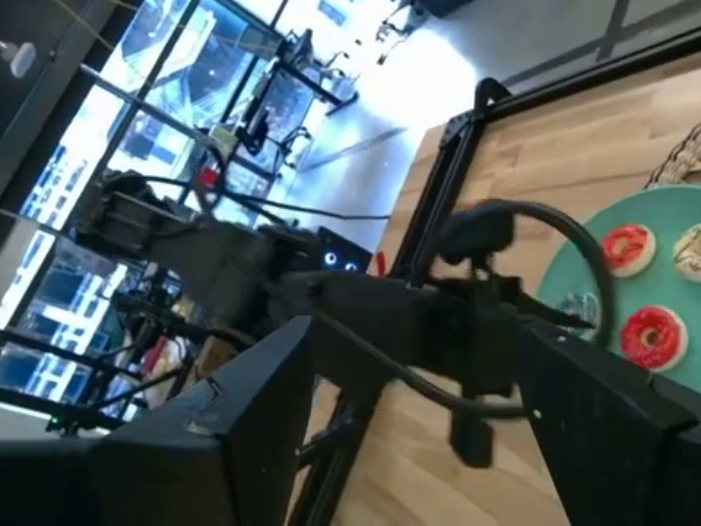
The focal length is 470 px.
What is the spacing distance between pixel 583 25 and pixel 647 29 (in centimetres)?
39.5

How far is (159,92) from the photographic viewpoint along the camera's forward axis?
161.44 inches

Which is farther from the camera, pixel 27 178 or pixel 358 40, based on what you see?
pixel 358 40

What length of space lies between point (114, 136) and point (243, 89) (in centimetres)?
116.4

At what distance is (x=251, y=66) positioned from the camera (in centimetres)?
437.6

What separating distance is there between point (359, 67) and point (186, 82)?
1.597 metres

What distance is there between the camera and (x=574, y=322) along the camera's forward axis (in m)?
0.350

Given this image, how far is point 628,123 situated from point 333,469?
0.557 m

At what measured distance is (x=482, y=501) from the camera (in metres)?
0.444

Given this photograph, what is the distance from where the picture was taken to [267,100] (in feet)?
14.816

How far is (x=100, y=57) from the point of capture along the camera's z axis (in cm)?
389.5

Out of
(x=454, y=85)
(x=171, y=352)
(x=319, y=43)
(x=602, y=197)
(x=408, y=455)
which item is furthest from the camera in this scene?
(x=319, y=43)

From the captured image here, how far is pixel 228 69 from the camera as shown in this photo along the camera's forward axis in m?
4.303

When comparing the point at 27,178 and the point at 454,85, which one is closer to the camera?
the point at 454,85

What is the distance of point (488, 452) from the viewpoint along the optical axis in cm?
32.1

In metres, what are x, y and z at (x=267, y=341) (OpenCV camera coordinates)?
(-0.016, 0.015, 0.092)

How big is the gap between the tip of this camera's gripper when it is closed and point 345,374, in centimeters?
14.6

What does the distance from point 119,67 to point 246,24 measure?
1164mm

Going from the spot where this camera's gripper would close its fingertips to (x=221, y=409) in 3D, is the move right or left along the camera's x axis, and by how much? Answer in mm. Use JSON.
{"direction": "left", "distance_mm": 34}

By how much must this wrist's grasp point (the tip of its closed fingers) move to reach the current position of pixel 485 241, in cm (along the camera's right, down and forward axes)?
(7.4, -3.2, 20.6)

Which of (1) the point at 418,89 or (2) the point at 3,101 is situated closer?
(1) the point at 418,89

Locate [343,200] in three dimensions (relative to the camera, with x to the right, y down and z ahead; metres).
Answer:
(-0.042, -0.457, 3.507)

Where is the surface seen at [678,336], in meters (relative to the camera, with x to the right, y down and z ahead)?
(0.238, 0.054, 0.329)

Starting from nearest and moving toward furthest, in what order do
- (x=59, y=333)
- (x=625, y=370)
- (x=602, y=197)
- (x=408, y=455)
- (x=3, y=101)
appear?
(x=625, y=370) < (x=602, y=197) < (x=408, y=455) < (x=3, y=101) < (x=59, y=333)

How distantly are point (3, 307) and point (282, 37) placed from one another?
3293mm

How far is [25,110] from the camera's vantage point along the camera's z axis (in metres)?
3.685

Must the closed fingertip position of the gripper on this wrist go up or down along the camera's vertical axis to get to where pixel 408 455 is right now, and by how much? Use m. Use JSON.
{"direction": "down", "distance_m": 0.210}
